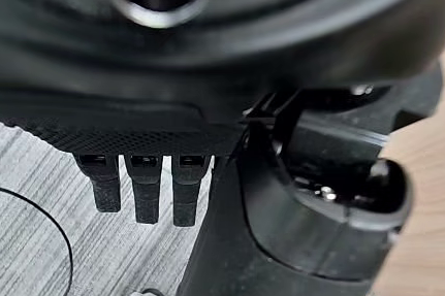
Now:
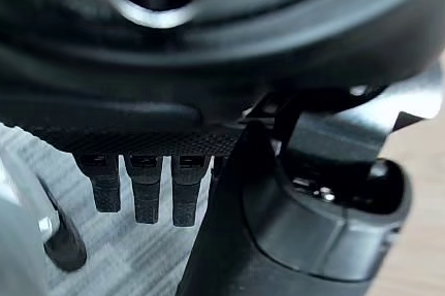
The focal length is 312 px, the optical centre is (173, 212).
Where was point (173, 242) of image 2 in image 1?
out of view
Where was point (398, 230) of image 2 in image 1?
on the gripper
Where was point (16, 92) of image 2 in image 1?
on the gripper
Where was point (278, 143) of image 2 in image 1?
on the gripper
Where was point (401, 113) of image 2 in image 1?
on the gripper
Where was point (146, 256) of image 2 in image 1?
out of view
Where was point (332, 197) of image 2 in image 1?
on the gripper
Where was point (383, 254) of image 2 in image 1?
on the gripper
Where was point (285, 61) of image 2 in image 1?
on the gripper
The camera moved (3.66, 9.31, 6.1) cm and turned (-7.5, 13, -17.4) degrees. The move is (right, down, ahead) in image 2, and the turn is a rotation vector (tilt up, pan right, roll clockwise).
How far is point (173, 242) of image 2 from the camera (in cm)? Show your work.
In image 1: out of view, so can't triangulate
Depth ≈ 64.2 cm
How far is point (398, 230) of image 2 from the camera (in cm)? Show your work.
In image 1: it moves with the camera, so can't triangulate
Depth ≈ 5.3 cm
